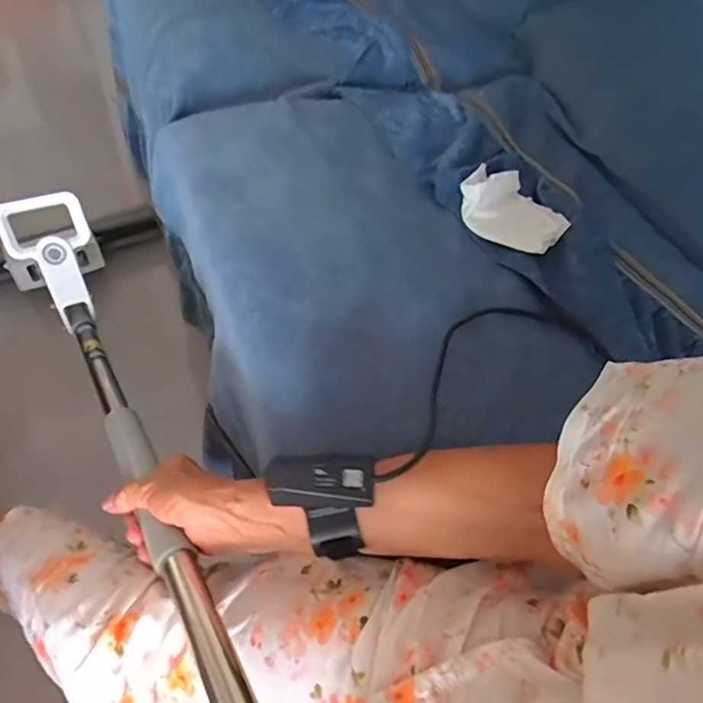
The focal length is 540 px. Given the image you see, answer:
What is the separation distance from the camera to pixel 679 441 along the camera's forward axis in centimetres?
22.3

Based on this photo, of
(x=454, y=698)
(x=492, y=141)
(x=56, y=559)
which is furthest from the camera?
(x=492, y=141)

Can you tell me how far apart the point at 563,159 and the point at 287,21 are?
0.479 meters

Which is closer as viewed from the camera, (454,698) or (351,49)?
(454,698)

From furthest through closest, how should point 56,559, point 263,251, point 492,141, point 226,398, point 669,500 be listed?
point 492,141 > point 226,398 > point 263,251 > point 56,559 > point 669,500

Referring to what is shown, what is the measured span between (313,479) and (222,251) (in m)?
0.278

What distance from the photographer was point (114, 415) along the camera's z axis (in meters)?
0.538

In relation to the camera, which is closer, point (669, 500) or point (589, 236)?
point (669, 500)

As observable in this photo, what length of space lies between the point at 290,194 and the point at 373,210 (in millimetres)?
93

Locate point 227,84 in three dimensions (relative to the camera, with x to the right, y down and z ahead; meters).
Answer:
(-0.176, -0.379, 0.766)

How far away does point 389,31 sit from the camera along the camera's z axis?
827 millimetres

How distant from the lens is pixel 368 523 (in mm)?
382

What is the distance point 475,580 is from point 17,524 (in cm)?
42.7

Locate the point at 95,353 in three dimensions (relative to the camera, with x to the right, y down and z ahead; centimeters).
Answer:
(-30.7, 0.2, 64.9)

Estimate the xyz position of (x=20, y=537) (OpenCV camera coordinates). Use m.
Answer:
(-0.300, 0.169, 0.489)

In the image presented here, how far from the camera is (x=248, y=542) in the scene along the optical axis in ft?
1.285

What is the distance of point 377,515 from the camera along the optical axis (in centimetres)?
37.9

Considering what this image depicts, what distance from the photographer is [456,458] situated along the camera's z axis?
14.72 inches

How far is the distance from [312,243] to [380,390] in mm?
181

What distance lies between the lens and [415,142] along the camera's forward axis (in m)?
0.689

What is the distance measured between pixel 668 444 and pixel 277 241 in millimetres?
407

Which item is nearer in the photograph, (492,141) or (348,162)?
(348,162)

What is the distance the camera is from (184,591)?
1.219 ft
